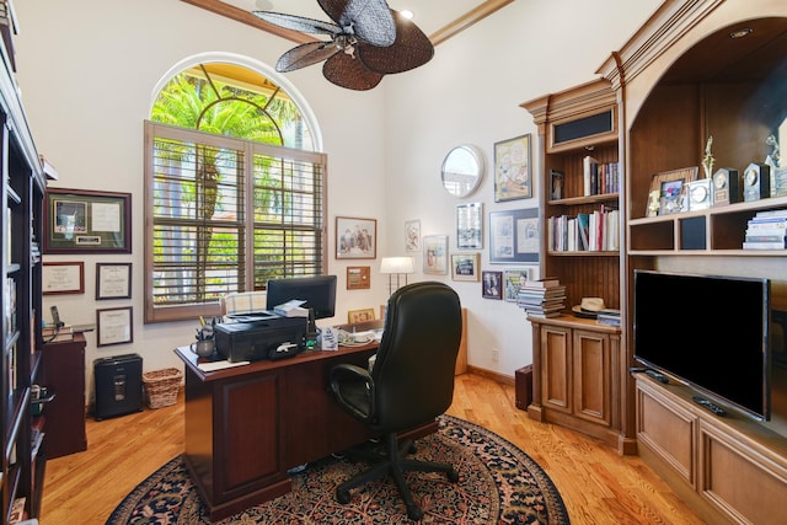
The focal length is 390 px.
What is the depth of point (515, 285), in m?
3.864
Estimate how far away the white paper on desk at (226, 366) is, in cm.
202.7
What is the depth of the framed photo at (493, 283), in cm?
407.0
